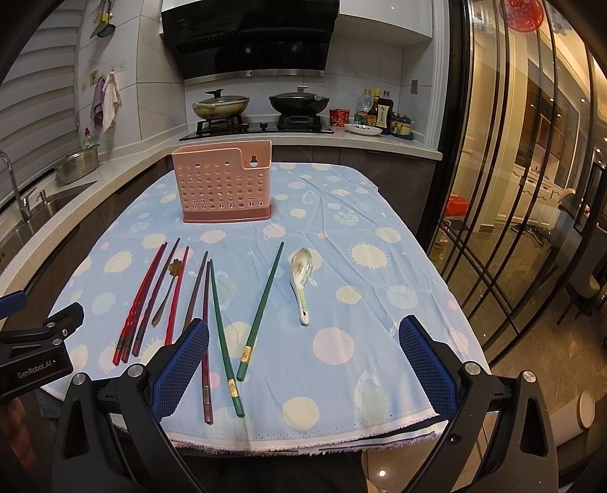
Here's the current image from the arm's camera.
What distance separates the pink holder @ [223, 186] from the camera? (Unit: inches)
about 15.6 inches
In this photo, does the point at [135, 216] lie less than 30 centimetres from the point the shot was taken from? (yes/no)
no
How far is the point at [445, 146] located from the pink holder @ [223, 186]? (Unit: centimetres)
about 110.3 centimetres
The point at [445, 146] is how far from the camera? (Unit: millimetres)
about 942 millimetres
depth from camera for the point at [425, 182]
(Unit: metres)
about 1.061 metres
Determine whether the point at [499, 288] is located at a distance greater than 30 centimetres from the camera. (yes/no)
yes
